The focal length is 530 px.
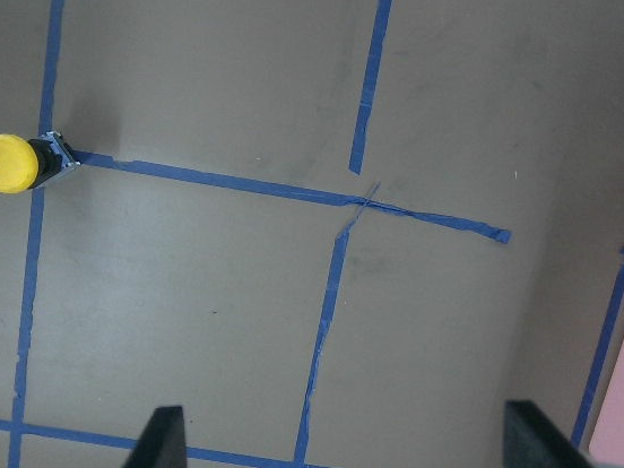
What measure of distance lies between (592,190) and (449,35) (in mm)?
171

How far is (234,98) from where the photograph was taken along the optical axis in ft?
1.321

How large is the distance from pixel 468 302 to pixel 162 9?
1.098 ft

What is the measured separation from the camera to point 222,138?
0.407m

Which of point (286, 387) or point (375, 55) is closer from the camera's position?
point (375, 55)

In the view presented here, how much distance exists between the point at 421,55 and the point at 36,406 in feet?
1.398

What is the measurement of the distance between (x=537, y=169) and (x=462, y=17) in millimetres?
132

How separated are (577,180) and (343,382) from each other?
0.253m

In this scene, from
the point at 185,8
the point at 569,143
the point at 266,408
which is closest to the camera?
the point at 185,8

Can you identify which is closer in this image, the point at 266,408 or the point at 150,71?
the point at 150,71

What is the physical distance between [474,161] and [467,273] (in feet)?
0.300

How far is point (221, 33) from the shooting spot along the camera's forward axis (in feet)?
1.292

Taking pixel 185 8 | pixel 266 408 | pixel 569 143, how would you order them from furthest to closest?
1. pixel 266 408
2. pixel 569 143
3. pixel 185 8

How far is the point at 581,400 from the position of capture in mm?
460

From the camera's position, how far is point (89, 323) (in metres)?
0.429

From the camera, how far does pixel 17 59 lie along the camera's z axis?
1.281 ft

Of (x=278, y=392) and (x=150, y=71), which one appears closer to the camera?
(x=150, y=71)

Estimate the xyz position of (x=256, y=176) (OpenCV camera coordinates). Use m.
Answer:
(-0.044, -0.045, 0.414)

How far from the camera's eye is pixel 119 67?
39.5 cm

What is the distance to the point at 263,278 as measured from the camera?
428 millimetres

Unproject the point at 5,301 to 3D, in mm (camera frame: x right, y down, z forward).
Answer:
(-251, 55, 423)

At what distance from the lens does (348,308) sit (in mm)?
436

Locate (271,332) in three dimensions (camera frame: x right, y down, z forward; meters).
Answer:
(-0.033, 0.082, 0.437)
